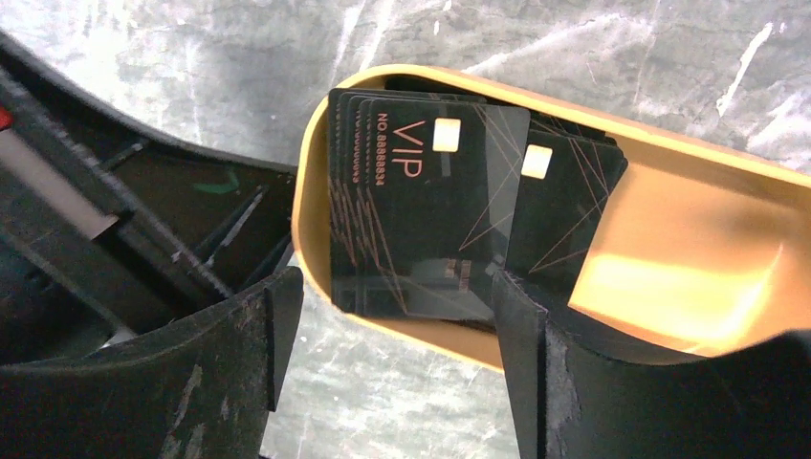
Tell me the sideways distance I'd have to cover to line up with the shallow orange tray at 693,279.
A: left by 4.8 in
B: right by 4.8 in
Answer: B: right by 4.8 in
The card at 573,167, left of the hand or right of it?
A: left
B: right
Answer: B: right
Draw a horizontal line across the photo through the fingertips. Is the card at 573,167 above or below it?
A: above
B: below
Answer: A: above
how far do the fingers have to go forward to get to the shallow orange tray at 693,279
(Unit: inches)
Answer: 0.5 in.
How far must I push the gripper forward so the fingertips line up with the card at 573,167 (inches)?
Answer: 1.0 in.
